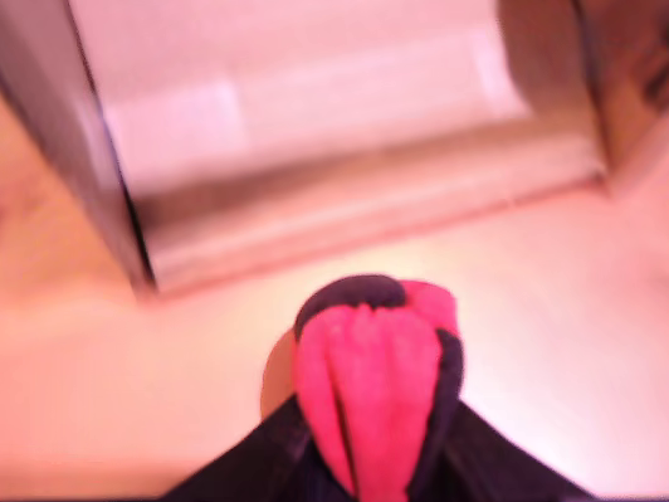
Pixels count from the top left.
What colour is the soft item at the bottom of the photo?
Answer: Bright pink-red and black
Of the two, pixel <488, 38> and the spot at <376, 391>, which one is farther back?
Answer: pixel <488, 38>
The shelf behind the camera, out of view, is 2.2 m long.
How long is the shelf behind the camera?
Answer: 2.2 m
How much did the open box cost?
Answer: Can't tell from the photo
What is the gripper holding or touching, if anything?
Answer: A soft two-coloured fabric item
